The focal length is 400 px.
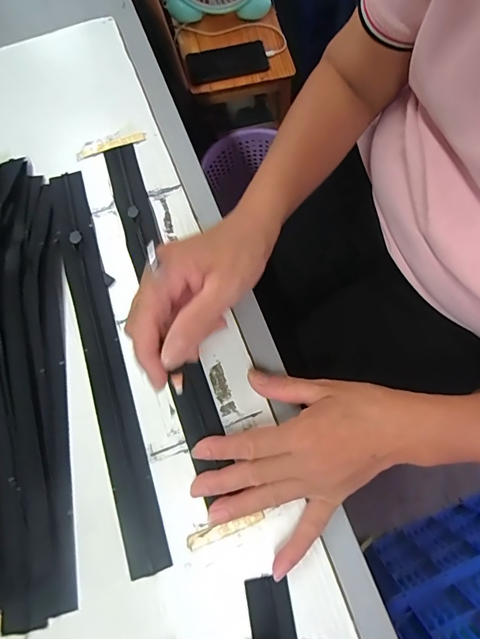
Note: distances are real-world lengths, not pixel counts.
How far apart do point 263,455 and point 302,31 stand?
4.088 ft

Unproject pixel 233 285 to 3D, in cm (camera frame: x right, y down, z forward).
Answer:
(-0.4, -2.4, 26.7)

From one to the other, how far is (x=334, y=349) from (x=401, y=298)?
0.365 ft

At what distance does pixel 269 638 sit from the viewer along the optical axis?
12.14 inches

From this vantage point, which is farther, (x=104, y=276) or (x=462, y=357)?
(x=462, y=357)

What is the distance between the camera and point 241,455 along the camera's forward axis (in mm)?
317

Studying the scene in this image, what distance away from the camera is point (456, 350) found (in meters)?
0.456

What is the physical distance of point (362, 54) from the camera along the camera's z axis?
33.2 centimetres

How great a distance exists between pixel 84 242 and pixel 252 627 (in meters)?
0.335

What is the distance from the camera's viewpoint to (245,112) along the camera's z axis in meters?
1.249

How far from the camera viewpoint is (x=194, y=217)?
1.263 ft

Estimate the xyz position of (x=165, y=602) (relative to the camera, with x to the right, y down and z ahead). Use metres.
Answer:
(-0.051, 0.202, 0.322)

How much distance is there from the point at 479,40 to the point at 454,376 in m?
0.343

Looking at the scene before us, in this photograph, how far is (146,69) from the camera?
0.515 m

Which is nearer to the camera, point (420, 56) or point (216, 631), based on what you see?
point (420, 56)

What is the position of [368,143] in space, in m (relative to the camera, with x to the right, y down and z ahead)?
(0.135, -0.185, 0.391)

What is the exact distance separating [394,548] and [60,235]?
0.902m

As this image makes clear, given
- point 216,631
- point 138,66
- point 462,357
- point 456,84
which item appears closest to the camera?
point 456,84

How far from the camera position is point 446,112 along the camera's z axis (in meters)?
0.269

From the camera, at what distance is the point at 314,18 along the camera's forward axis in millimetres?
1060

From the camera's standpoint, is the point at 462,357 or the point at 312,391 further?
the point at 462,357

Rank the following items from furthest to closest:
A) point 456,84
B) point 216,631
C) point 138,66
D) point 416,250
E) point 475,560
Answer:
point 475,560 > point 138,66 > point 416,250 > point 216,631 > point 456,84

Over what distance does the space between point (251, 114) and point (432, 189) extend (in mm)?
1106
